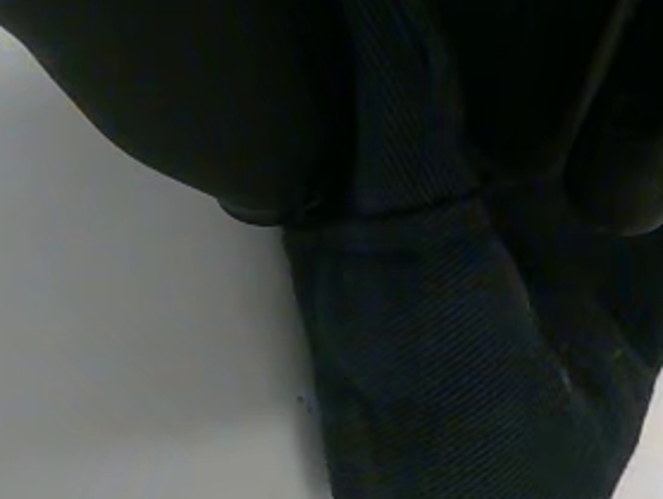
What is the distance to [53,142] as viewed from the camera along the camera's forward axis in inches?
4.78

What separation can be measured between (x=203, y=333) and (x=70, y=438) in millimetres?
19

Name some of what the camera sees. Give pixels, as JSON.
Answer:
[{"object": "shorts", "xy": [449, 433]}]

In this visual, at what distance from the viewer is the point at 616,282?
5.71 inches

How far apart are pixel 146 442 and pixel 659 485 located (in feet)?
0.246

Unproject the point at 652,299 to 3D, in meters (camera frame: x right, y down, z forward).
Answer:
(0.051, 0.008, 0.145)

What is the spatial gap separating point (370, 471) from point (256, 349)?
0.071 feet

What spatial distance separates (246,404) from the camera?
0.385 ft

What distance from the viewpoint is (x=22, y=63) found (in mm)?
124

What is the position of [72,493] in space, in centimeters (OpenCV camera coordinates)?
(-2.7, 2.6, 10.7)

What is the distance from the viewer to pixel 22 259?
11.4 centimetres

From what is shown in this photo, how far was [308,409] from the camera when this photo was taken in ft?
0.394

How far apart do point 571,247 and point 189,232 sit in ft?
0.194

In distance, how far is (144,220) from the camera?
0.399 ft

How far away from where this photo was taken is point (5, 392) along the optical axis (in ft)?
0.355
